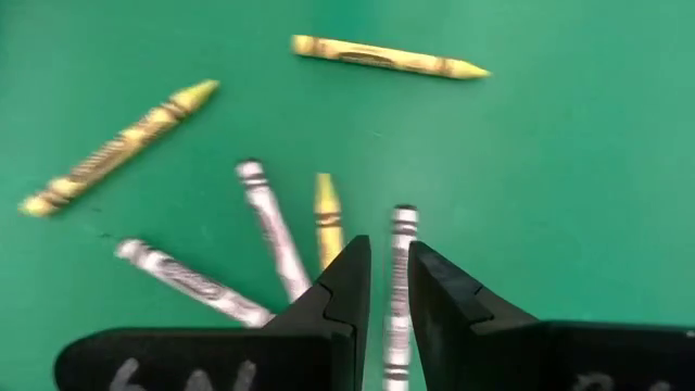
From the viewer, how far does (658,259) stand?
17.7 cm

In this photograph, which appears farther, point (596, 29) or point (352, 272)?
point (596, 29)

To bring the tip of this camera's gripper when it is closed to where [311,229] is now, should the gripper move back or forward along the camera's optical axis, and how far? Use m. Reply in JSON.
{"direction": "forward", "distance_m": 0.049}

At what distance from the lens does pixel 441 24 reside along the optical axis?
0.18m

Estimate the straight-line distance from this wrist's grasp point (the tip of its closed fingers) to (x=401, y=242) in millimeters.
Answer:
54

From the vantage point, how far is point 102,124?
0.512 ft

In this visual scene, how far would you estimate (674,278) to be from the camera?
0.18 meters

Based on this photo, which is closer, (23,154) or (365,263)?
(365,263)

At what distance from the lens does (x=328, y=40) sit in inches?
6.49

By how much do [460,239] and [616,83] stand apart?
0.394ft

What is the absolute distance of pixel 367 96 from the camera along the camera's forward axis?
17.2 centimetres

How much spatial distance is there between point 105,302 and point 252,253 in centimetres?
6.3

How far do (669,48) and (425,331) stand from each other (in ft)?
0.72

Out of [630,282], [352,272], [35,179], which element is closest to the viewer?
[352,272]

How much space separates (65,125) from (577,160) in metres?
0.24

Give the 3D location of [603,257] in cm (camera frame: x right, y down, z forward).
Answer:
(12.8, 3.1, 17.6)

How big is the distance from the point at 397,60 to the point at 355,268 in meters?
0.12

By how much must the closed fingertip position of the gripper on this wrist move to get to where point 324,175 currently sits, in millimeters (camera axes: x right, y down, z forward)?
(-22, -28, 54)

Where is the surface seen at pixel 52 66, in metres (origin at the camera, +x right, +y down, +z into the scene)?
(-0.134, -0.059, 0.158)

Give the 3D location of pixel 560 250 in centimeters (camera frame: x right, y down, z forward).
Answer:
(10.5, 2.7, 17.5)

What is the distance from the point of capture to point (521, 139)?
0.577 ft

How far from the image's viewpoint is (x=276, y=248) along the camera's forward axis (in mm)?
153

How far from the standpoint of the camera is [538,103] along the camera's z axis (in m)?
0.18

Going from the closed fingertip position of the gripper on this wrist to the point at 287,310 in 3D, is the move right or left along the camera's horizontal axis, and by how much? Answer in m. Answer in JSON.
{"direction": "left", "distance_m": 0.022}

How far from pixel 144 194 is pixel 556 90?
0.675ft

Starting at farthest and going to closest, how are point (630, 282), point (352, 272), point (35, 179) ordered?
1. point (630, 282)
2. point (35, 179)
3. point (352, 272)
